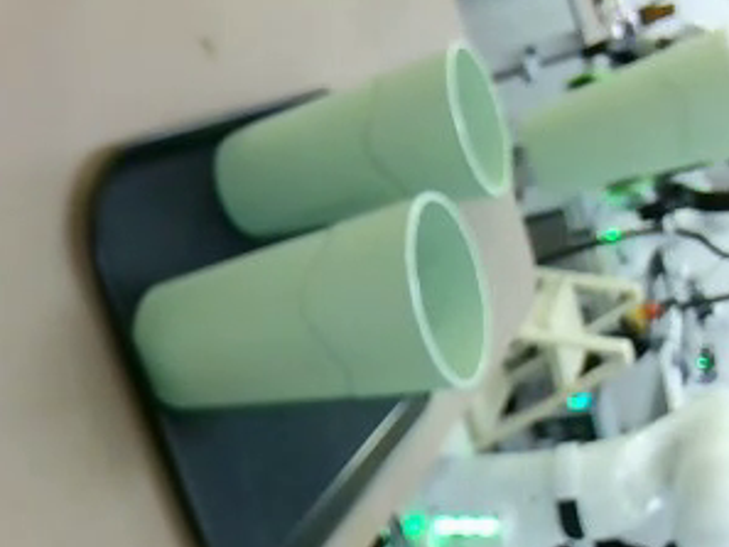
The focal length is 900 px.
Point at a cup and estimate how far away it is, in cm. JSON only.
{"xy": [354, 150], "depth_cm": 47.6}
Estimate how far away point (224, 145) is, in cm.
53.3
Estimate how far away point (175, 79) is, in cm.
51.6
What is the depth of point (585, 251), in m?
2.378
